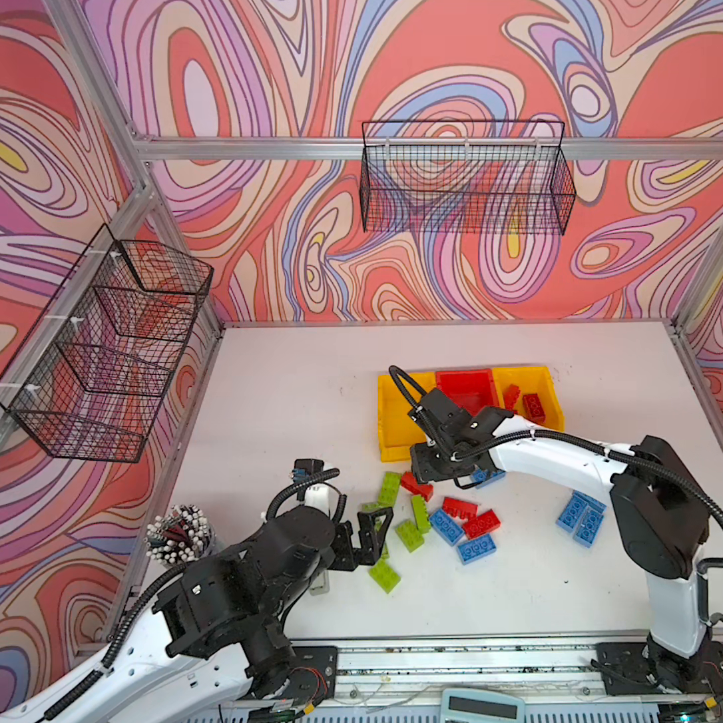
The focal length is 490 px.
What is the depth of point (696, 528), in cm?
51.7
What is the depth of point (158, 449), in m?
1.021
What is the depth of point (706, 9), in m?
0.789
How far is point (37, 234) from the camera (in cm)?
71.6
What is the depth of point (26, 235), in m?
0.681
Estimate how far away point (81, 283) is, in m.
0.762
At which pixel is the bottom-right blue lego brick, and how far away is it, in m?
(587, 530), 0.883 m
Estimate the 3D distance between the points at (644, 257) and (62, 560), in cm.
127.2
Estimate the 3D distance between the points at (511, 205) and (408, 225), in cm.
23.0
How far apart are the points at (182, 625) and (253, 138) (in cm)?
83.5
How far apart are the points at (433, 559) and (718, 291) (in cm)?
89.7
